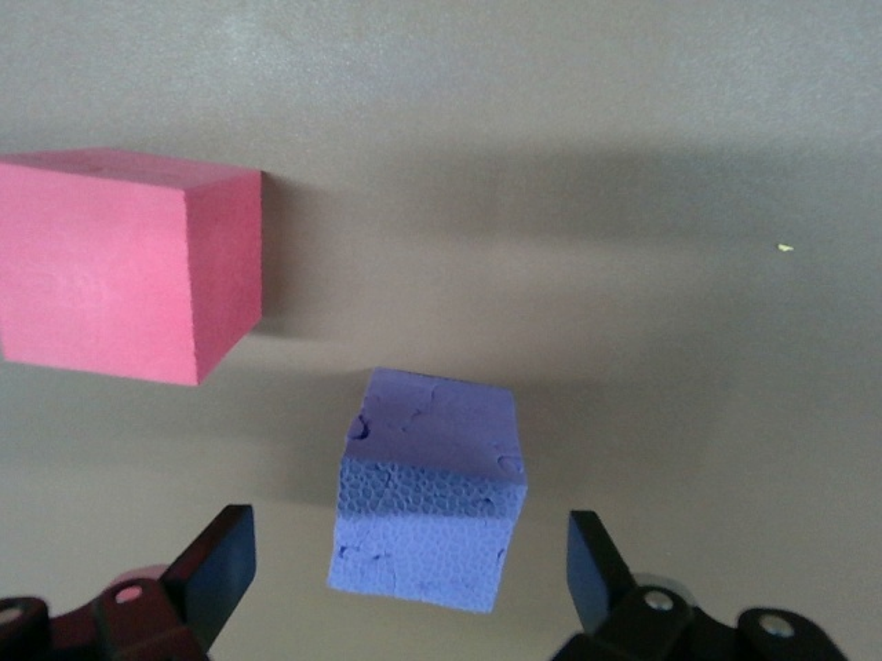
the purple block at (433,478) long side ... 83 millimeters
